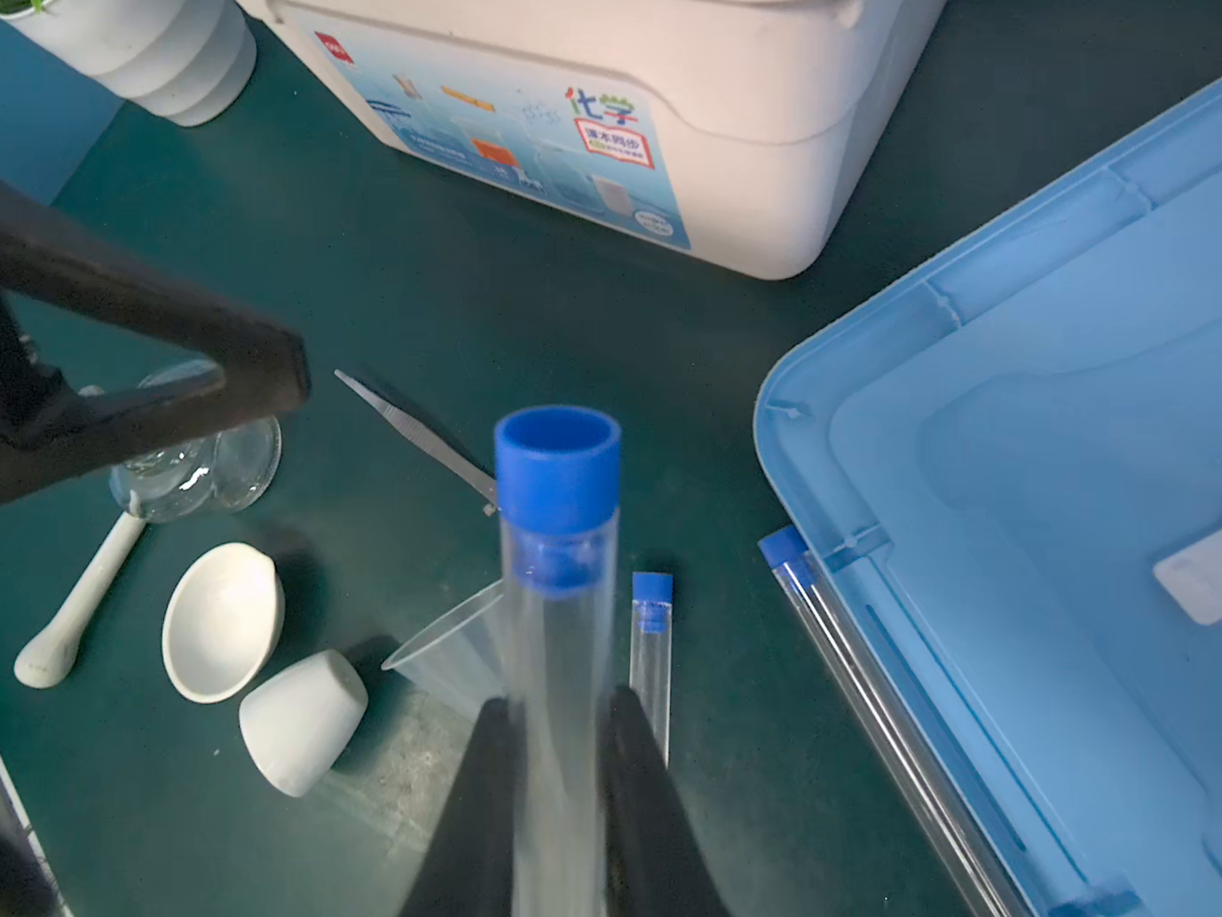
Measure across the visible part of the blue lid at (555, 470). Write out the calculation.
Actual span: about 1.5 cm
Edge pixels: (496, 470), (618, 470)
Span in the image = 618 - 496 = 122 px
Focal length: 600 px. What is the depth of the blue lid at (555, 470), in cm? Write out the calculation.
Distance = focal length * actual span / span in the image = 600 * 1.5 / 122 = 7.4 cm
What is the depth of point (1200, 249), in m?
0.21
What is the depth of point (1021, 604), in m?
0.20
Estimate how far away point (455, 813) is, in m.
0.07
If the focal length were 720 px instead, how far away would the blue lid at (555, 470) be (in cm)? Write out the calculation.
Distance = focal length * actual span / span in the image = 720 * 1.5 / 122 = 8.9 cm
